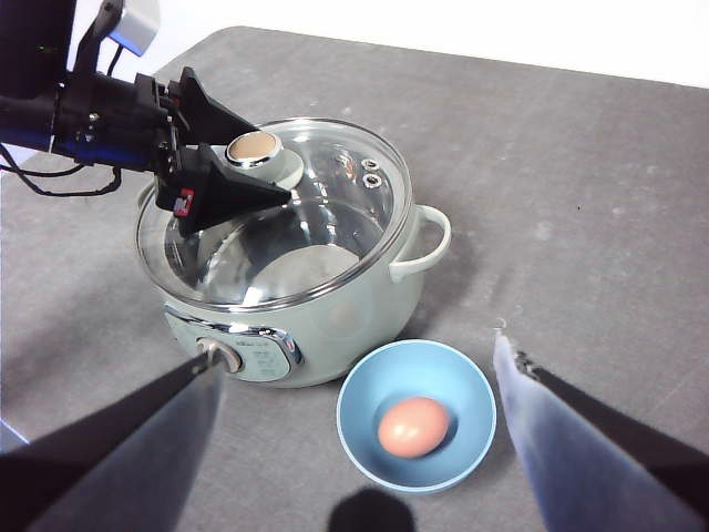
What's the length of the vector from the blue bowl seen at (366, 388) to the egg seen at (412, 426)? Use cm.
roughly 5.2 cm
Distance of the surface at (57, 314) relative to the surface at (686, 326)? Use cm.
roughly 64.6 cm
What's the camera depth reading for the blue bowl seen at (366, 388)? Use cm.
roughly 41.6 cm
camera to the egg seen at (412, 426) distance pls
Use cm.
roughly 38.5 cm
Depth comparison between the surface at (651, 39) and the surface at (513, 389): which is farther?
the surface at (651, 39)
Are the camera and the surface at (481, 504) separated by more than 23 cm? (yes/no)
yes
